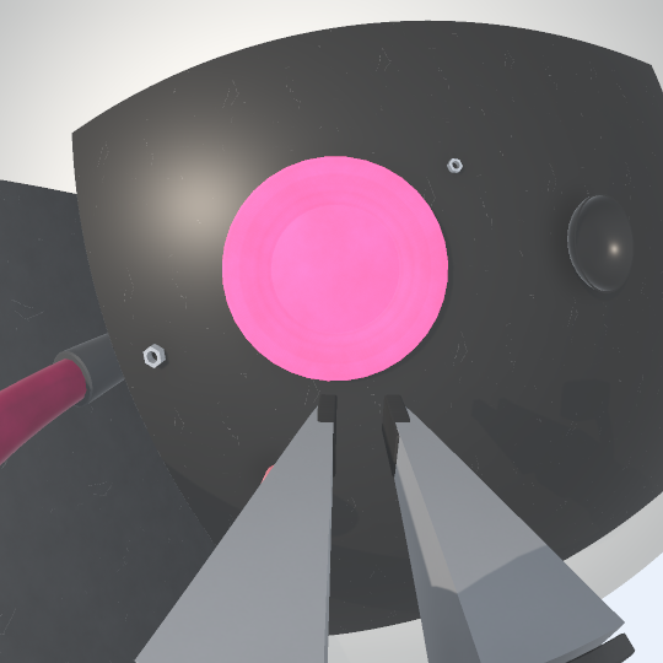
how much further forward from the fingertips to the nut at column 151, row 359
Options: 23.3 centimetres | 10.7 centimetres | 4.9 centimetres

23.3 centimetres

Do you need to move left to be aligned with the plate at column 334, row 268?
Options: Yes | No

Yes

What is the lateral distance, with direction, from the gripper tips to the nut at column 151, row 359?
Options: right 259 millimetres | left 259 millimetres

left 259 millimetres

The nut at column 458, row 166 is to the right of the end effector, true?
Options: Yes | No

Yes

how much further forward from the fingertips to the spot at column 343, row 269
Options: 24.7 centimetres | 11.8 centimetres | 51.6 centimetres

24.7 centimetres

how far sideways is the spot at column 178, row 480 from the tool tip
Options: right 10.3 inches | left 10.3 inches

left 10.3 inches

